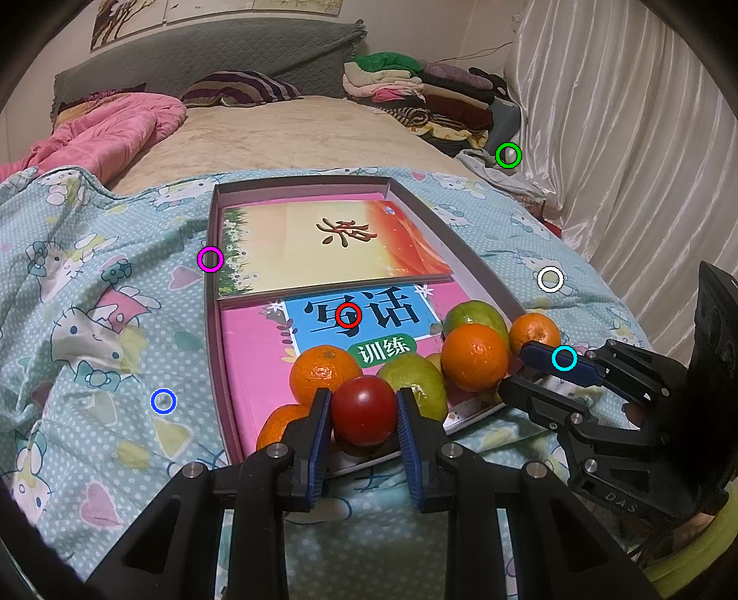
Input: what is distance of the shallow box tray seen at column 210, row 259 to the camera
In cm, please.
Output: 18.9
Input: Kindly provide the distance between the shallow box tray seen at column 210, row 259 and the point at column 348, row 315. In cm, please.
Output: 11.6
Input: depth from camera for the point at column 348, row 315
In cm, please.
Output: 20.8
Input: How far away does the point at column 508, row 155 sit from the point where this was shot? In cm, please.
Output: 136.4
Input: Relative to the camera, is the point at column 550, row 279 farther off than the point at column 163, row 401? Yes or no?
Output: Yes
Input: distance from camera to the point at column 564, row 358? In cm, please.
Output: 14.2
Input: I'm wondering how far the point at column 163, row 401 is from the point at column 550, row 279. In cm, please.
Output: 40.8
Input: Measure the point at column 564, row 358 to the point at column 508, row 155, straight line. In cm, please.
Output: 178.3
